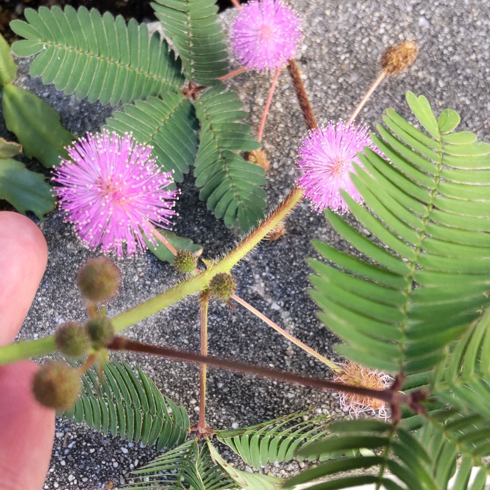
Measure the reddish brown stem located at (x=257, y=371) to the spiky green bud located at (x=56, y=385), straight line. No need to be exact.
about 1 inch

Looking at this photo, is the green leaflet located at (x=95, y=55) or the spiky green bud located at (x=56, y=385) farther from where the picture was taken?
the green leaflet

